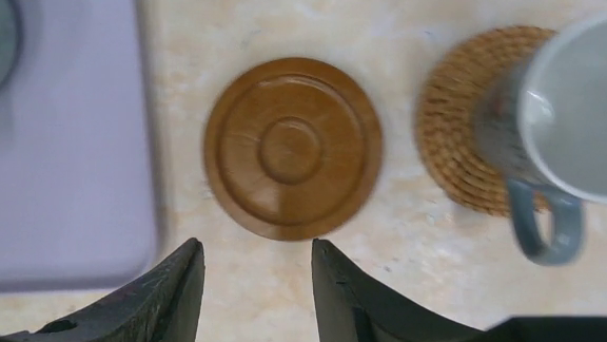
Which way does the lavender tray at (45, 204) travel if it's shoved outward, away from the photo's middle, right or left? left
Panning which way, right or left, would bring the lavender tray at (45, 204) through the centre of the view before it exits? left
